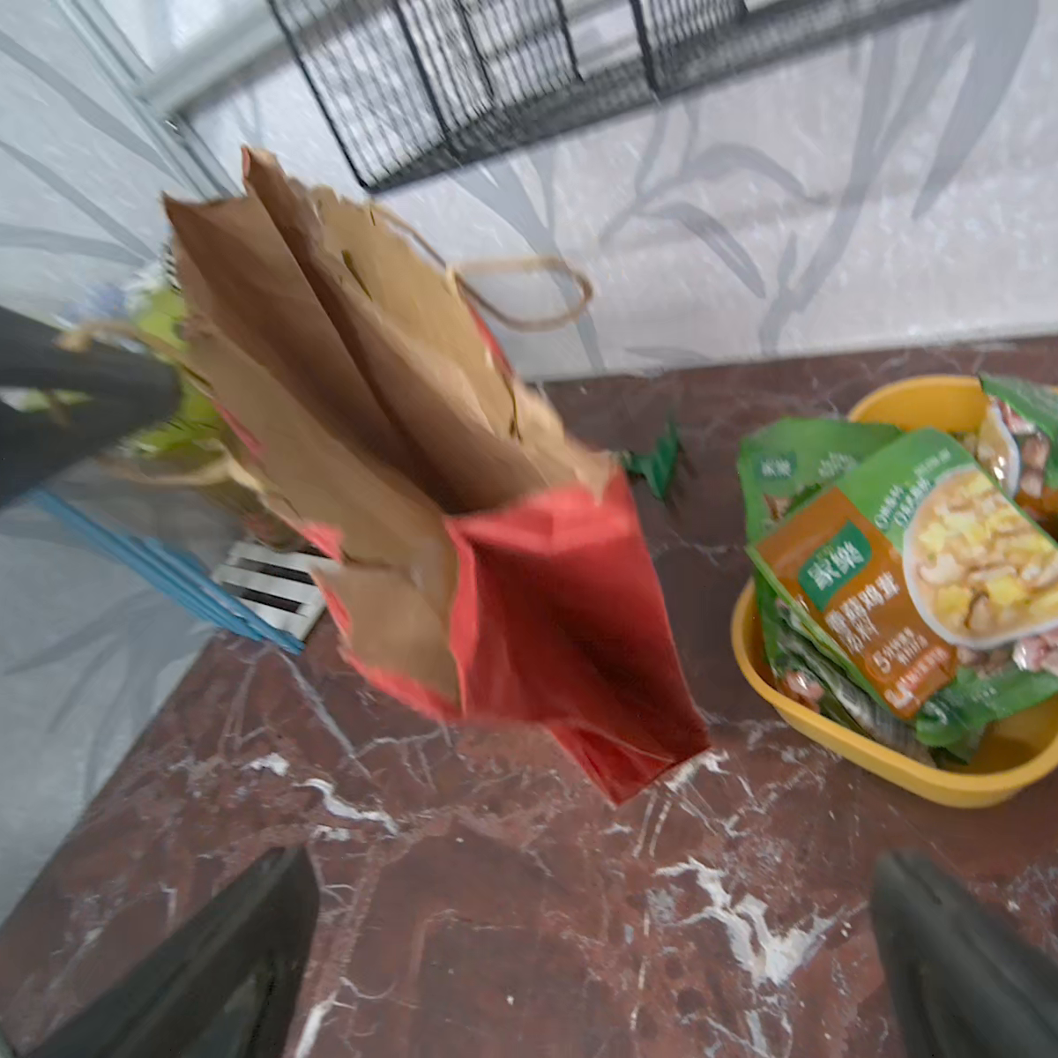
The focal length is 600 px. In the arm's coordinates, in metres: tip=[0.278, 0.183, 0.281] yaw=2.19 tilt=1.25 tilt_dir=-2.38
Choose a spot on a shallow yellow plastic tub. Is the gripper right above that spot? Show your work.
Shallow yellow plastic tub: pixel (916, 398)
Going straight down, the gripper lands at: (823, 1044)
Error right in the image ≈ 0.150 m
Error up in the image ≈ 0.313 m
Image right, in the arm's axes = (cos(yaw), sin(yaw)) = (cos(2.19), sin(2.19)) = (-0.580, 0.814)
Image up, in the arm's axes = (-sin(yaw), cos(yaw)) = (-0.814, -0.580)
Move = error right * image right + error up * image up = 0.150 * (-0.580, 0.814) + 0.313 * (-0.814, -0.580) = (-0.342, -0.059) m
New position = tip + move = (0.278, 0.183) + (-0.342, -0.059) = (-0.064, 0.124) m
Distance to move = sqrt((-0.342)^2 + (-0.059)^2) = 0.347 m
Lined up (within 0.02 m)? 0.347 >= 0.02, so no
